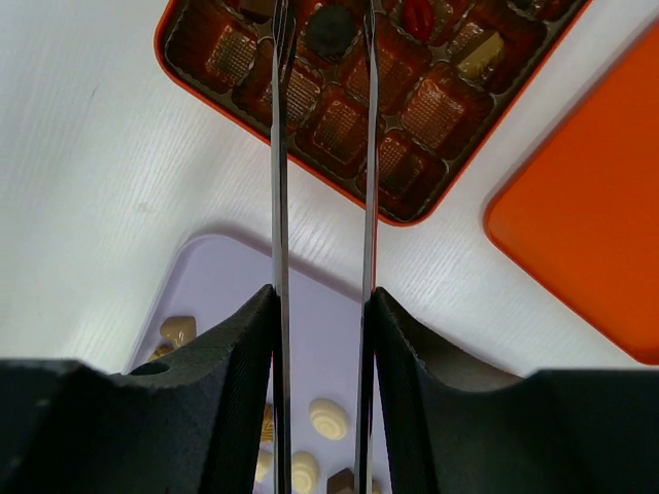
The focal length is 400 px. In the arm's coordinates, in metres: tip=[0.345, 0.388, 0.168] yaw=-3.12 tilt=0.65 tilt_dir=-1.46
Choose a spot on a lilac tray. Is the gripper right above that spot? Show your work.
Lilac tray: pixel (216, 273)
Spot straight below the gripper: (340, 225)
Gap right in the image ≈ -0.095 m
Gap up in the image ≈ -0.039 m
Image right, in the arm's axes = (cos(yaw), sin(yaw)) = (cos(-3.12), sin(-3.12)) = (-1.000, -0.022)
Image up, in the arm's axes = (-sin(yaw), cos(yaw)) = (0.022, -1.000)
Move = gap right × image right + gap up × image up = -0.095 × (-1.000, -0.022) + (-0.039) × (0.022, -1.000) = (0.094, 0.041) m
New position = tip + move = (0.345, 0.388) + (0.094, 0.041) = (0.439, 0.429) m
Length of the move = √(0.094² + 0.041²) = 0.103 m
Lined up (within 0.02 m)? 0.103 ≥ 0.02, so no
